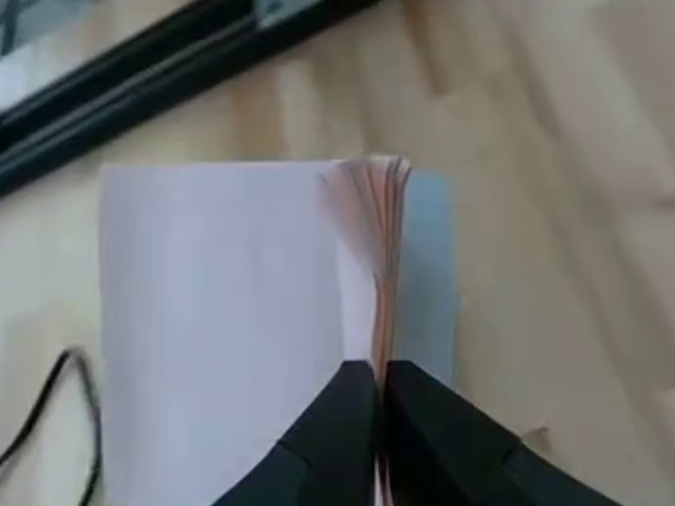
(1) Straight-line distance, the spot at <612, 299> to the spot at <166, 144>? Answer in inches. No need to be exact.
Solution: around 12 inches
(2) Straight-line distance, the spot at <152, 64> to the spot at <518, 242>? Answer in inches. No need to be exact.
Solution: around 12 inches
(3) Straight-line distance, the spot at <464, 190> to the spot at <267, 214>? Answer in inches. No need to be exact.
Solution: around 8 inches
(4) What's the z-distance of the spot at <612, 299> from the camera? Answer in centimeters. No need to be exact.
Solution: around 26 centimeters
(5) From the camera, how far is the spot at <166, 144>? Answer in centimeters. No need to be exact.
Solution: around 42 centimeters
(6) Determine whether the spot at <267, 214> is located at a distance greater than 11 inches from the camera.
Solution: no
